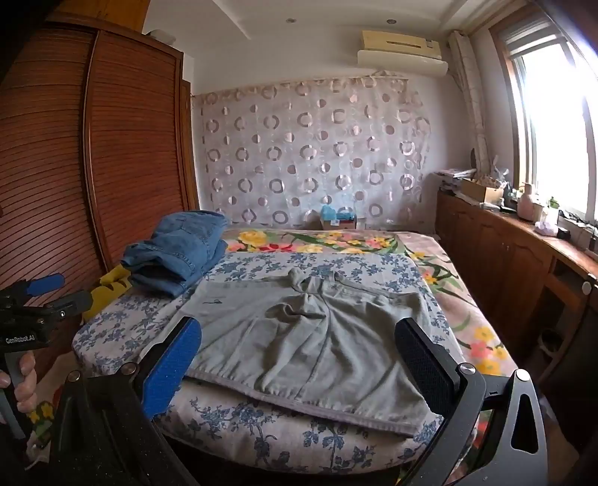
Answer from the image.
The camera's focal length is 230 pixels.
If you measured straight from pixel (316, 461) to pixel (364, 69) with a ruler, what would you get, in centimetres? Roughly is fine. 242
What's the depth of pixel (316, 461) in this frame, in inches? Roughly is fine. 5
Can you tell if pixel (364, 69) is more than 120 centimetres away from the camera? Yes.
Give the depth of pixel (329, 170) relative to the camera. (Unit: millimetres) 1971
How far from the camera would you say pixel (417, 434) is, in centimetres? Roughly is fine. 12
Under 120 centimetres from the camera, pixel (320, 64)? No.
